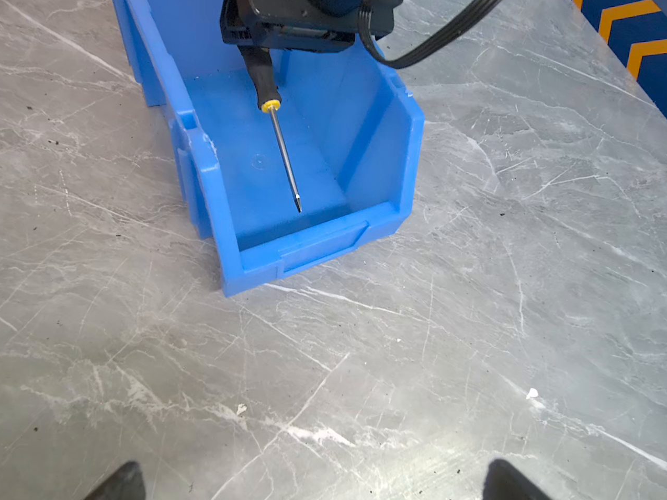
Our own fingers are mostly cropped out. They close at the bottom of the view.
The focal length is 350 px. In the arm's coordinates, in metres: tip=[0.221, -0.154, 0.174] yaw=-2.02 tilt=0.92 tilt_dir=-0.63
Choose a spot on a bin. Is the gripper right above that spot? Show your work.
Bin: at (352, 117)
Spot straight below the gripper: (260, 468)
Error right in the image ~ 0.052 m
Error up in the image ~ 0.238 m
Image right, in the arm's axes = (cos(yaw), sin(yaw)) = (cos(-2.02), sin(-2.02)) = (-0.434, -0.901)
Image up, in the arm's axes = (-sin(yaw), cos(yaw)) = (0.901, -0.434)
Move = error right * image right + error up * image up = 0.052 * (-0.434, -0.901) + 0.238 * (0.901, -0.434) = (0.192, -0.150) m
New position = tip + move = (0.221, -0.154) + (0.192, -0.150) = (0.413, -0.304) m
Distance to move = sqrt(0.192**2 + (-0.150)**2) = 0.244 m
Lined up (within 0.02 m)? 0.244 >= 0.02, so no
